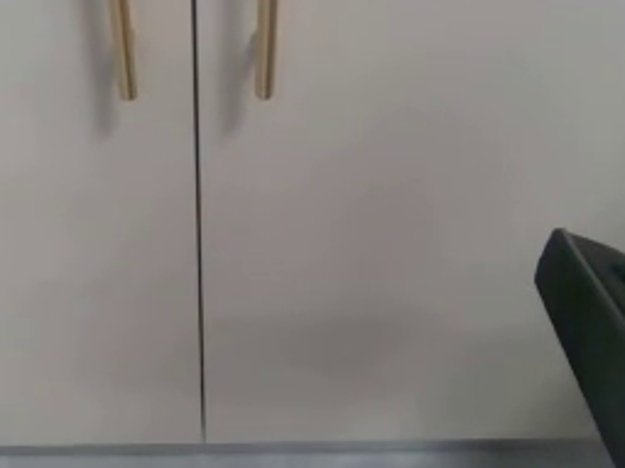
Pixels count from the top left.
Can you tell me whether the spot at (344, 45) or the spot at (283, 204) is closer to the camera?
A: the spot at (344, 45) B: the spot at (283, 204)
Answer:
A
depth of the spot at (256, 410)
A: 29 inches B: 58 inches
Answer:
A
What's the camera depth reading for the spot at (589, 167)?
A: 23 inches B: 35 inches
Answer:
A
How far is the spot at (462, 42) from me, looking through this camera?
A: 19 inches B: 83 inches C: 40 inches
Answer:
A
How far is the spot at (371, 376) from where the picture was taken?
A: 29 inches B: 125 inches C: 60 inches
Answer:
A
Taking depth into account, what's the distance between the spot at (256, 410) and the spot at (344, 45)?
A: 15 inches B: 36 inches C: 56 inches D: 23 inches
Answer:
A
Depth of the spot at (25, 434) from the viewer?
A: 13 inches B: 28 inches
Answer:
B
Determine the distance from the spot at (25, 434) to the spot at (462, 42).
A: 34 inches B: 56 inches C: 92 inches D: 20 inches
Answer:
D
